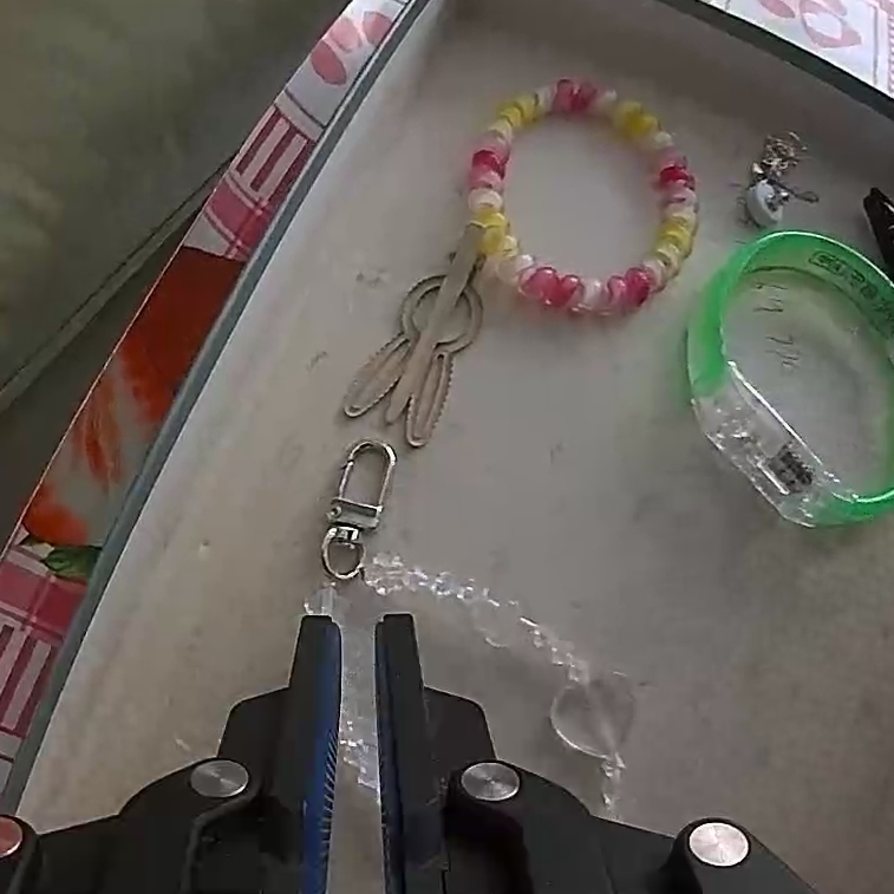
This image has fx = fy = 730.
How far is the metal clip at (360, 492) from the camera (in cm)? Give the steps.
Real span: about 3.3 cm
Edges: (334, 579), (377, 440)
Span in the image = sqrt((377 - 334)^2 + (579 - 440)^2) = 145 px
Distance from the camera = focal length * real span / span in the image = 730 * 3.3 / 145 = 16.6 cm
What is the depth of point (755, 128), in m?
0.182
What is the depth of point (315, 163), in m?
0.150
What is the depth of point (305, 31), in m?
0.368
